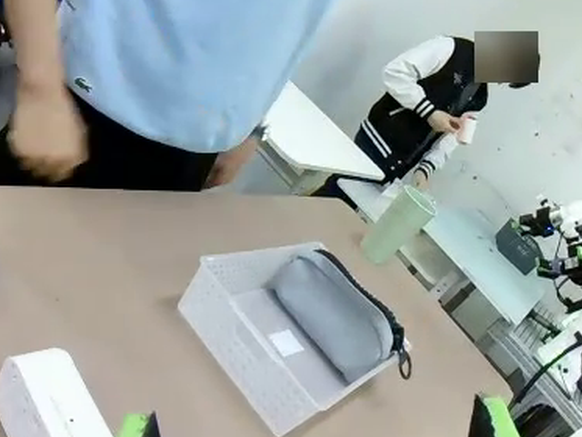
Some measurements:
Q: In three-dimensional space, how far apart are the point at (120, 350) and the point at (261, 72)? Measure in inches. Return JSON.
A: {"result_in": 18.3}
Q: In three-dimensional space, how far apart are the point at (315, 220) and the point at (411, 195)? Measure in inches. Return JSON.
A: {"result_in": 7.6}
Q: In three-dimensional space, how far apart are the point at (551, 100) and the point at (526, 337)? Measure in inches. Return JSON.
A: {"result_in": 70.1}
Q: Distance of the point at (551, 100) from the lens? Measure in inches. Return JSON.
A: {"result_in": 121.7}
Q: At what distance from the camera does the point at (286, 97) appear? Measure in inches. Return JSON.
A: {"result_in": 69.4}
Q: How much farther from the viewer is the point at (411, 195) than the point at (261, 72)? Measure in inches. Return JSON.
A: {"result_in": 10.8}
Q: How far is the point at (120, 350) from me, looking through this camera? Measure in inches. Return JSON.
A: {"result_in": 21.0}
Q: What is the depth value of the point at (526, 337)? Measure in inches. Return JSON.
A: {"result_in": 75.3}
